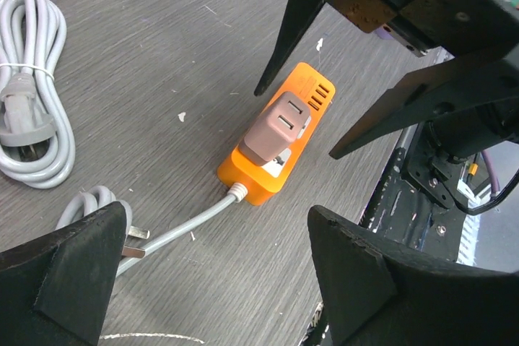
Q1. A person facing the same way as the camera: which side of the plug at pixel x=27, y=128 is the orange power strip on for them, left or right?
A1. right

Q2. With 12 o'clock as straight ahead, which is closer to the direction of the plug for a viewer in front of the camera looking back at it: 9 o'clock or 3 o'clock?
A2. 3 o'clock

